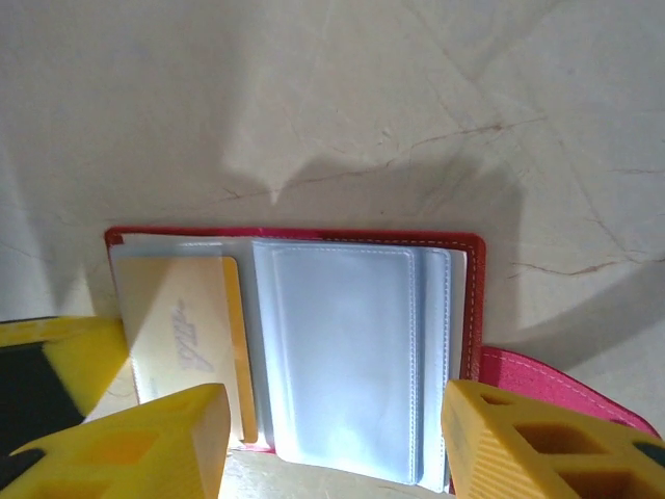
What's the distance from my viewpoint to the tan card located at (181, 333)?
[a] 0.098 m [b] 0.172 m
b

Estimate how far from the lens the spot at (631, 330) is.
[a] 0.130 m [b] 0.043 m [c] 0.075 m [d] 0.226 m
a

With the spot at (529, 369) as zero, what's the depth of the spot at (29, 185)?
[a] 0.096 m [b] 0.030 m [c] 0.054 m
c

